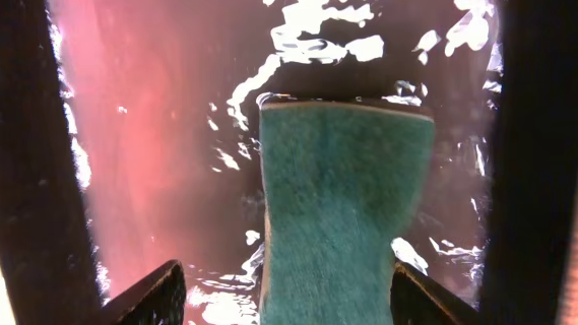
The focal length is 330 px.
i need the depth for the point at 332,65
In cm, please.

I'd say 12.4 cm.

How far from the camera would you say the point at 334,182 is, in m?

Depth: 0.118 m.

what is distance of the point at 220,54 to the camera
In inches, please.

Close to 5.0 in.

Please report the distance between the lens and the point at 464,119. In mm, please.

Roughly 123 mm from the viewpoint.

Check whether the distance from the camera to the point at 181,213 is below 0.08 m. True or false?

False.

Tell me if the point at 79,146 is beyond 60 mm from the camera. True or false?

True.

